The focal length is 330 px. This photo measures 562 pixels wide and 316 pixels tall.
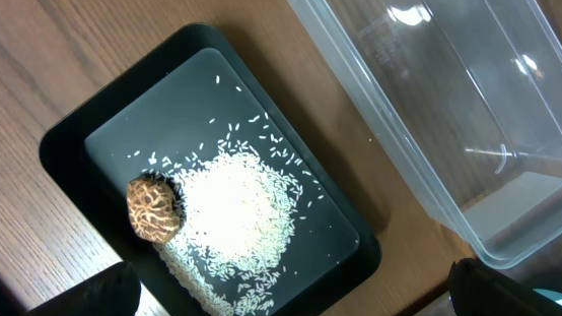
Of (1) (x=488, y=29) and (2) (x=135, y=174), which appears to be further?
(2) (x=135, y=174)

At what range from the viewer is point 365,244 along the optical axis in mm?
328

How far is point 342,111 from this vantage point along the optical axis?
32.5cm

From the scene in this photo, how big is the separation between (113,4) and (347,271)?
34.2cm

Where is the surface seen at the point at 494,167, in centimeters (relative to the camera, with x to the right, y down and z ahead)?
(22.2, 0.9, 33.1)

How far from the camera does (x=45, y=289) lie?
1.076 ft

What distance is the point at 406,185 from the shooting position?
332mm

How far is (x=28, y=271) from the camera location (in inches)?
12.87

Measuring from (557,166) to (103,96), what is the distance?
40.9cm

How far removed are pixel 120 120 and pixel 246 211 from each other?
0.148 meters

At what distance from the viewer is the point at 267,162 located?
32.4cm

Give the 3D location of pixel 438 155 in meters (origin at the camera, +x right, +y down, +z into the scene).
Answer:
(0.162, -0.002, 0.330)

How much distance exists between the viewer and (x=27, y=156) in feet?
1.053

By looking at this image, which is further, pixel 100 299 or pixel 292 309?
pixel 292 309

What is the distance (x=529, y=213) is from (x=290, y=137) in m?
0.216

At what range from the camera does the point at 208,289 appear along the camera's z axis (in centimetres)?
33.1

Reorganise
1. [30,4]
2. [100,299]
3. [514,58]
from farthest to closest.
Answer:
[30,4] → [514,58] → [100,299]

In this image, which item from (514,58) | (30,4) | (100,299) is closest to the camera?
(100,299)

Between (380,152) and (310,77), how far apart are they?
0.103 meters

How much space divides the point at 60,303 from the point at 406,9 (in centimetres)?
34.8

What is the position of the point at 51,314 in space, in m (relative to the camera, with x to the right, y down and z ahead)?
(-0.045, 0.031, 0.066)

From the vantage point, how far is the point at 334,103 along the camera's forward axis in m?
0.325

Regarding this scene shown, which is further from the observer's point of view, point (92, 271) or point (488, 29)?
point (92, 271)
